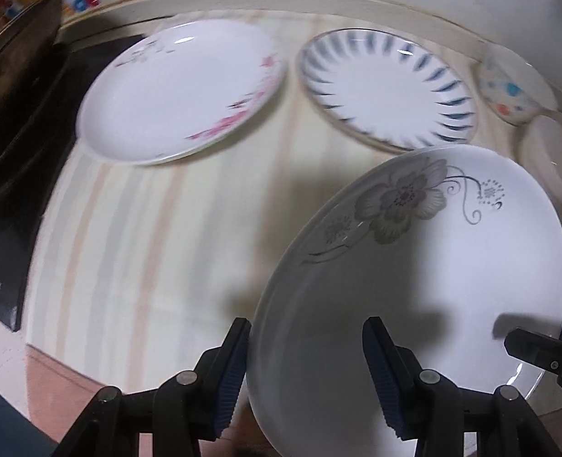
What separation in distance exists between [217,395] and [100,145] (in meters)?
0.283

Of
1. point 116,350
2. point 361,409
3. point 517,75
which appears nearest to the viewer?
point 361,409

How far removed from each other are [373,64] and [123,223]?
32.7cm

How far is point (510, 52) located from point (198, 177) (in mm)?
496

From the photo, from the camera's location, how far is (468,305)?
0.141 m

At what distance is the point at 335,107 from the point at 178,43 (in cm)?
24.4

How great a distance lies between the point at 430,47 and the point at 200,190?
39.6cm

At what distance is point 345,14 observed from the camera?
0.334m

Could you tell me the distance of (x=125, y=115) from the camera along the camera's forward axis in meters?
0.264

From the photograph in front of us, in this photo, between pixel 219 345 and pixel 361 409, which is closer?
pixel 361 409

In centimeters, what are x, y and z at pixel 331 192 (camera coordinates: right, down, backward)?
(4.1, -3.0, -23.0)

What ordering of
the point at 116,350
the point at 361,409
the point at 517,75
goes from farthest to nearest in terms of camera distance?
the point at 517,75, the point at 116,350, the point at 361,409

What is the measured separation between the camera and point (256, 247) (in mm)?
213

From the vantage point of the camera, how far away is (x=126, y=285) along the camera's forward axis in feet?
0.661

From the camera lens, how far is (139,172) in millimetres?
238

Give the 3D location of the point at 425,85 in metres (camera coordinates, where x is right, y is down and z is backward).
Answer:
(0.175, -0.184, -0.286)

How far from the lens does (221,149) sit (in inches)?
9.61

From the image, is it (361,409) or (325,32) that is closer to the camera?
(361,409)

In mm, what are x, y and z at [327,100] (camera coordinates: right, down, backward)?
(46, -133, -267)

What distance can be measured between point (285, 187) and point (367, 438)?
0.191 meters

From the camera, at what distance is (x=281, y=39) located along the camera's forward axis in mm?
306

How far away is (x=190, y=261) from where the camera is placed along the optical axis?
20.9cm
